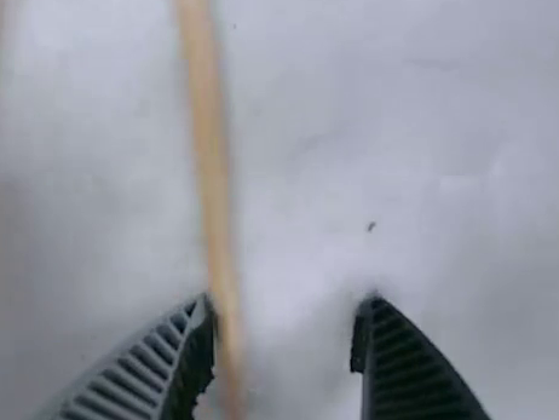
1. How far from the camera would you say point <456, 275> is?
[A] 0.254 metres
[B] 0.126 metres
[B] 0.126 metres
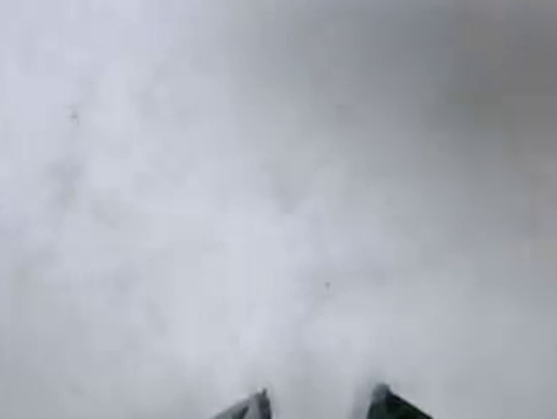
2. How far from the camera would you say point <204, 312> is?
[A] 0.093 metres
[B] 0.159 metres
[B] 0.159 metres
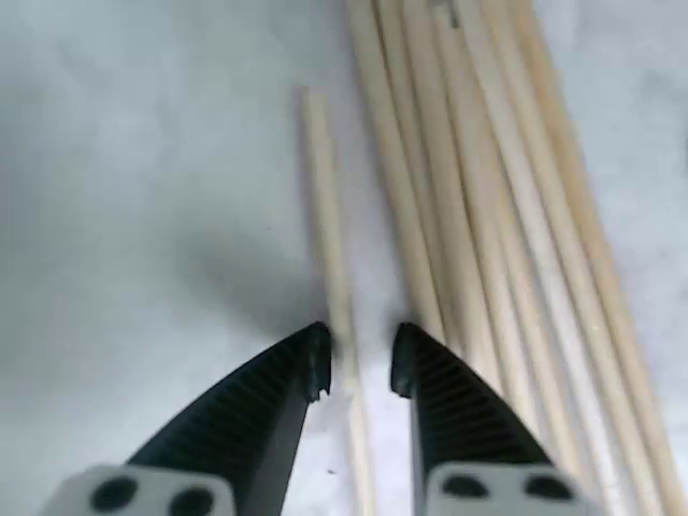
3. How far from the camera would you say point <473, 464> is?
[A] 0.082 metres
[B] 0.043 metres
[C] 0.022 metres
[A] 0.082 metres
